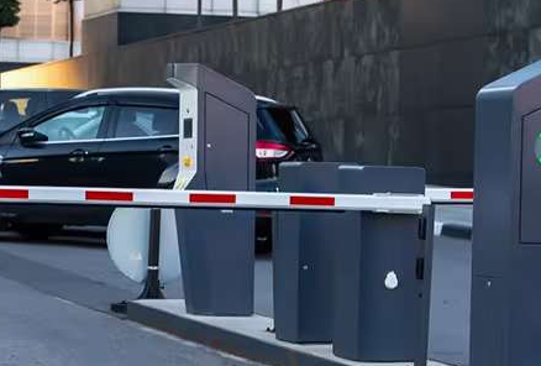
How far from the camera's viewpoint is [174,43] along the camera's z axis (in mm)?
38023

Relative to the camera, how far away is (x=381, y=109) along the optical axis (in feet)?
94.2

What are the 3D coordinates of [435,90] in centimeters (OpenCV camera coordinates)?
(264, -147, 2708)

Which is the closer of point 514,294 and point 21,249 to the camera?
point 514,294

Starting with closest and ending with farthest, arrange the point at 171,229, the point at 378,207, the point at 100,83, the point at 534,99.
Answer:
the point at 534,99 < the point at 378,207 < the point at 171,229 < the point at 100,83

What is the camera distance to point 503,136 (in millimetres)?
7435

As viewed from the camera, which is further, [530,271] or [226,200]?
[226,200]

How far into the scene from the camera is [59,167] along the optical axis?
18.2m

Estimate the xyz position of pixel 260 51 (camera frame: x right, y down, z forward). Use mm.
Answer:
(-208, -2596, 33304)

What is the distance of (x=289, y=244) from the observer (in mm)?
9828

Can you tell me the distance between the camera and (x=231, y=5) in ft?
157

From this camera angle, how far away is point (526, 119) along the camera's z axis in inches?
292

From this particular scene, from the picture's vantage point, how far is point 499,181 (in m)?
7.49

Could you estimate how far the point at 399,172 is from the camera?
925cm

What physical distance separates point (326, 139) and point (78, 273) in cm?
1572

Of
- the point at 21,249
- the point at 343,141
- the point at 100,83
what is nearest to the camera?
the point at 21,249

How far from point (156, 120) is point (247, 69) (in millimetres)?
15808

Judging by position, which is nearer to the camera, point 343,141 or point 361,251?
point 361,251

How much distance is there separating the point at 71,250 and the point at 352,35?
1269 cm

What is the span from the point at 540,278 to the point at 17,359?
3.53m

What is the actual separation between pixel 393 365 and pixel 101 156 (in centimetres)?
962

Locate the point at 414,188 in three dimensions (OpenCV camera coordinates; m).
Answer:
(0.79, 0.03, 9.26)

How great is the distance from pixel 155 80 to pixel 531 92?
1282 inches
